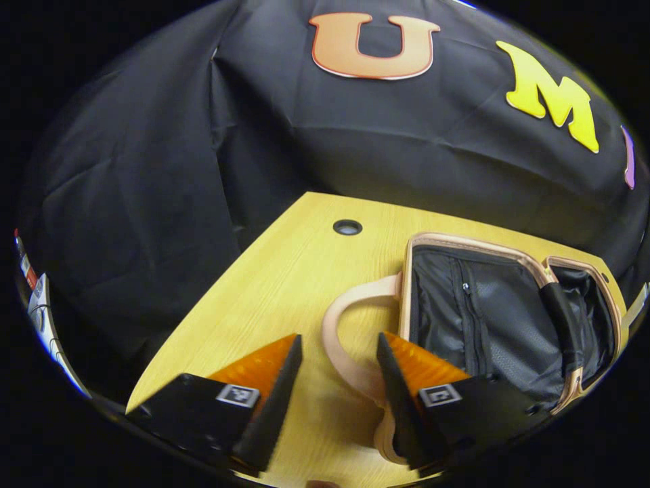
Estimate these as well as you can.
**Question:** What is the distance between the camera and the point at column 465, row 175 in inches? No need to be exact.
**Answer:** Around 14 inches.

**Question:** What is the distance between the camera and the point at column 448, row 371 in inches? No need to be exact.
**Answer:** Around 3 inches.

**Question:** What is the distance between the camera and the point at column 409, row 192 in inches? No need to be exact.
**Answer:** Around 17 inches.

